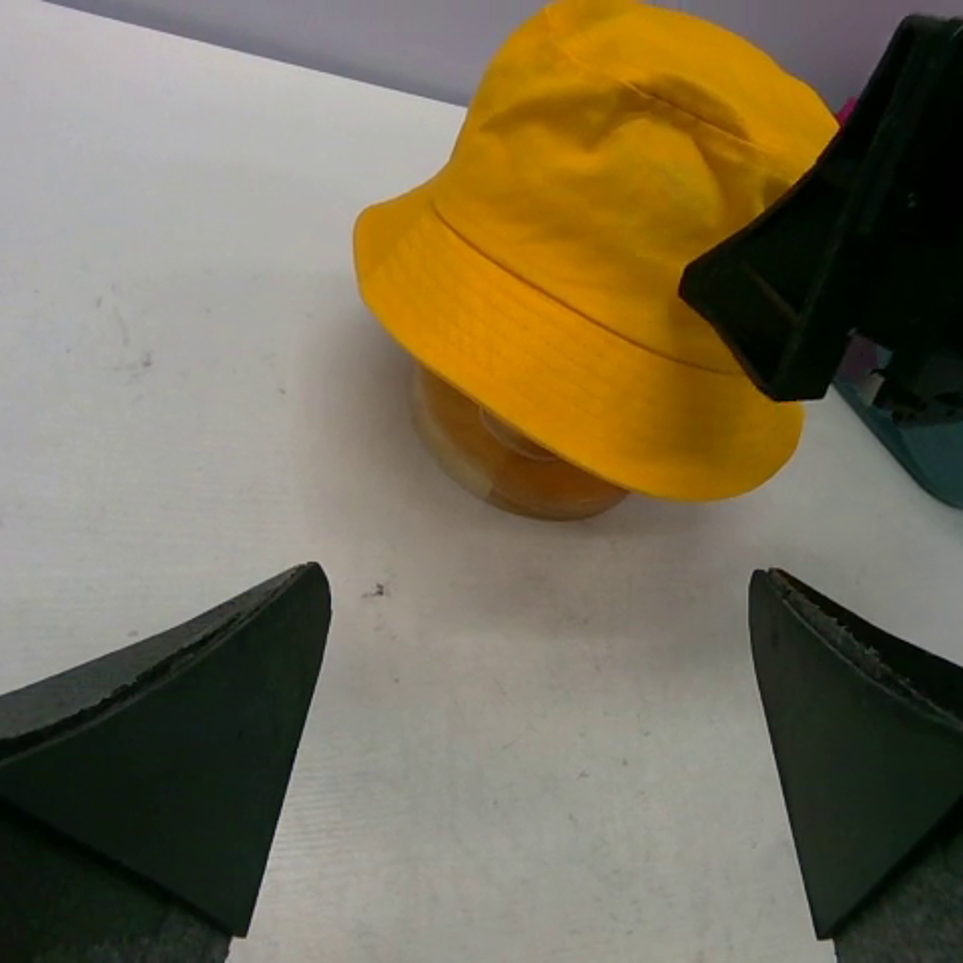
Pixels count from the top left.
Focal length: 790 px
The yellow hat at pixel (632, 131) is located 193mm from the end effector's fingertips.
